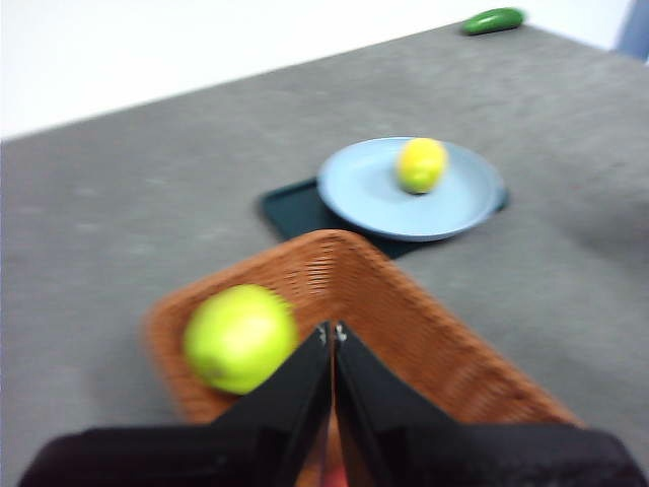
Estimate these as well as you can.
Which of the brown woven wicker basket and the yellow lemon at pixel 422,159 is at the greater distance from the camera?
The yellow lemon is the farther one.
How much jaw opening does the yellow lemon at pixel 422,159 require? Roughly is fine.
Roughly 6 centimetres.
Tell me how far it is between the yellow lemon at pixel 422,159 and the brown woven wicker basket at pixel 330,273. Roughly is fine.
19 centimetres or so.
